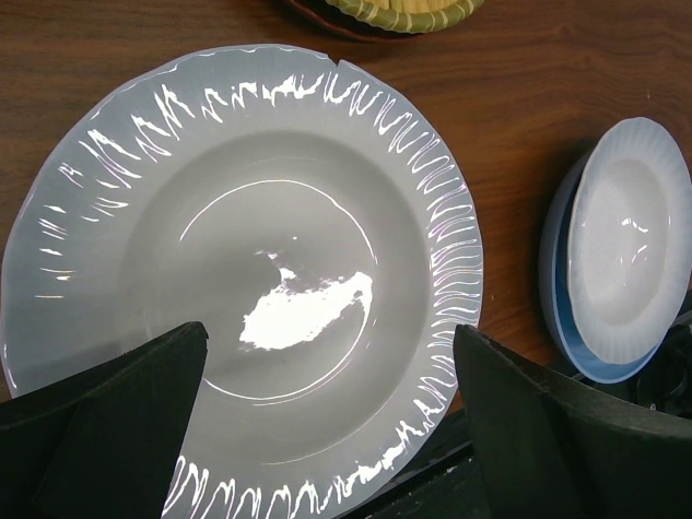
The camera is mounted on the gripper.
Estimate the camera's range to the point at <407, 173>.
20.7 centimetres.
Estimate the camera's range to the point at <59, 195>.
13.6 centimetres.
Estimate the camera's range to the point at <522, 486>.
8.9 centimetres.
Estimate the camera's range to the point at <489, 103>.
28.1 centimetres.
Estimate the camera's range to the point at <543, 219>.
31.9 centimetres.
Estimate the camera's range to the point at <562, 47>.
31.5 centimetres.
